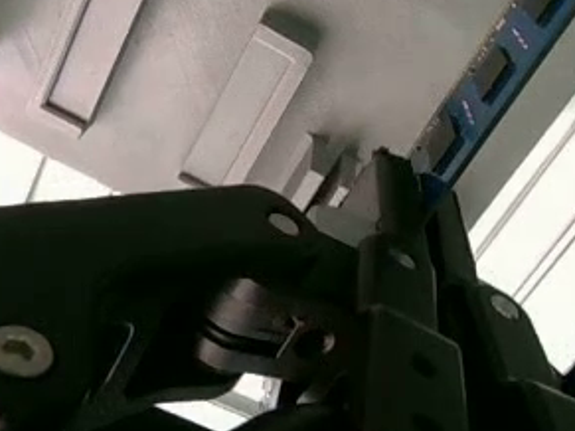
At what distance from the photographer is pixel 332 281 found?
0.118 meters

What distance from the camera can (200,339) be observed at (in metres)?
0.112

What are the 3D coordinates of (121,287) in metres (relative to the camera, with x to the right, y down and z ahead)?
(-0.020, 0.009, 0.095)

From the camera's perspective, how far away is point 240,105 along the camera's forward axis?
0.743ft

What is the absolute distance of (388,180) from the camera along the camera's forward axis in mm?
152

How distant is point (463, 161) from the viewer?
0.512ft

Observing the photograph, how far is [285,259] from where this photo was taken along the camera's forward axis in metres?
0.113

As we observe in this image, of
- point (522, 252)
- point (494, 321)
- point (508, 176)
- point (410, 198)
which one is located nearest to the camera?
point (494, 321)

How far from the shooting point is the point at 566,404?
0.100 meters

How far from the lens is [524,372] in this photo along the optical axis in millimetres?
111

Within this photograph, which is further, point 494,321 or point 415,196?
point 415,196

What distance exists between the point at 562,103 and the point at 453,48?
37 millimetres

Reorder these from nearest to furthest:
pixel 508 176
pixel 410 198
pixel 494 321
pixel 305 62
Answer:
pixel 494 321 → pixel 410 198 → pixel 305 62 → pixel 508 176

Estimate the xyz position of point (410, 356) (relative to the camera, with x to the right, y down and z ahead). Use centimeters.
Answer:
(1.5, 1.7, 9.5)

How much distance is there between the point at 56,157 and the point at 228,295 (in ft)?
0.512

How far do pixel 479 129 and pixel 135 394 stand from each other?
0.087 m

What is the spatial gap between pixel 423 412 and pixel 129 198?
48mm

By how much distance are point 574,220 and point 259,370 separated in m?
0.169

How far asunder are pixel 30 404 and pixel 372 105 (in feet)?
0.574

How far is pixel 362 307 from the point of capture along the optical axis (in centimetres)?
10.7

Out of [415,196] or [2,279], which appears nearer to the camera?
[2,279]

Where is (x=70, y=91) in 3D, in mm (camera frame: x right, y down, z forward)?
(-61, -35, 229)

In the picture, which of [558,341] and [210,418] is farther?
[210,418]
